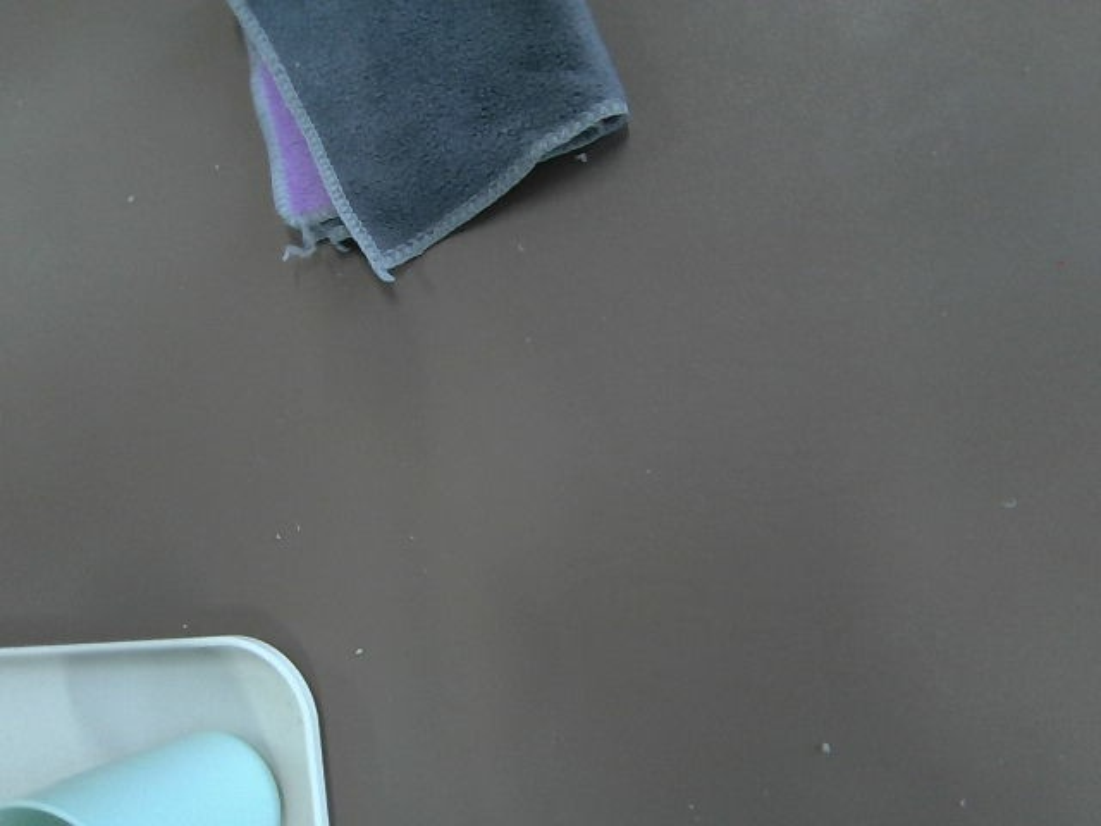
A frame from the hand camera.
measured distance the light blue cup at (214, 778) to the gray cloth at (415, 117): 24.3 cm
